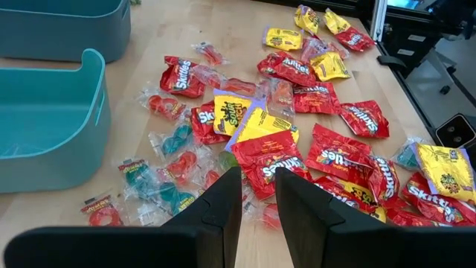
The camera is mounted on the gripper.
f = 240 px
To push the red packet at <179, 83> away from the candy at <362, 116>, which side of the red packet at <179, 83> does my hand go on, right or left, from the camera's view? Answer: Right
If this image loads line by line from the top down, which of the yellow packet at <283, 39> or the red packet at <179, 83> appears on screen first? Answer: The yellow packet
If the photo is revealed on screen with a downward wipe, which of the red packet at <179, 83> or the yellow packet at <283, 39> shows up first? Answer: The yellow packet
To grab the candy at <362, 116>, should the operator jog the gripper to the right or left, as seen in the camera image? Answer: Right
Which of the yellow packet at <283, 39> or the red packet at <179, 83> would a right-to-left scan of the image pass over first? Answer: The yellow packet
